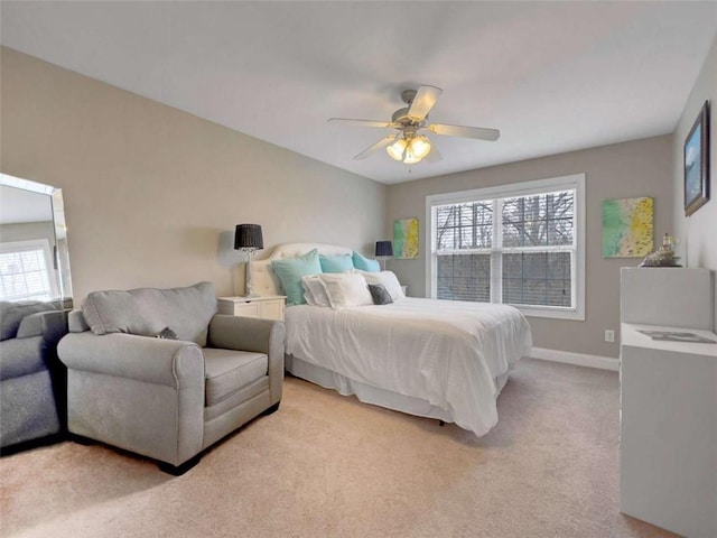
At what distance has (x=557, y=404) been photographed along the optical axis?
8.86 feet

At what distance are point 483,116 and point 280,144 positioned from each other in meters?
2.08

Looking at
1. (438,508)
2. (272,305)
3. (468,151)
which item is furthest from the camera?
(468,151)

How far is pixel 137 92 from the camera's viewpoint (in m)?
2.56

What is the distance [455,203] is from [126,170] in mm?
3856

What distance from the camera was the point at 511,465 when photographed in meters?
1.86

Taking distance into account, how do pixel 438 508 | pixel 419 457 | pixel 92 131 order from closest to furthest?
pixel 438 508, pixel 419 457, pixel 92 131

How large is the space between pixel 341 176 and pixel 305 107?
6.02 ft

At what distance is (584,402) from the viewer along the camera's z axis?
2719mm

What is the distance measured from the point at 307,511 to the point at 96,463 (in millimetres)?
1272

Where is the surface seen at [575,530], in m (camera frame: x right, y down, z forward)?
(0.92, 1.11, 1.41)

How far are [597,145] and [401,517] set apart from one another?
159 inches

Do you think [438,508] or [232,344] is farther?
[232,344]

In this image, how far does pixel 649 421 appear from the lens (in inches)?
56.8

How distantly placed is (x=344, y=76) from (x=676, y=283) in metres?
2.47

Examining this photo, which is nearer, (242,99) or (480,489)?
(480,489)

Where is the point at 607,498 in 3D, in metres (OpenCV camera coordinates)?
(1.20, 1.10, 1.60)

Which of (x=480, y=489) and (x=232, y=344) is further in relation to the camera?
(x=232, y=344)

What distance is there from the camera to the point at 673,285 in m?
2.02

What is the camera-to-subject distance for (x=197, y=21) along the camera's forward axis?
1.80 metres

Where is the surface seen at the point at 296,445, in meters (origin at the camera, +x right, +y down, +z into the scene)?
(-0.38, 1.09, 2.06)

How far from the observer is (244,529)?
1409 millimetres

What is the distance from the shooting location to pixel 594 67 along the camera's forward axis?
7.18ft
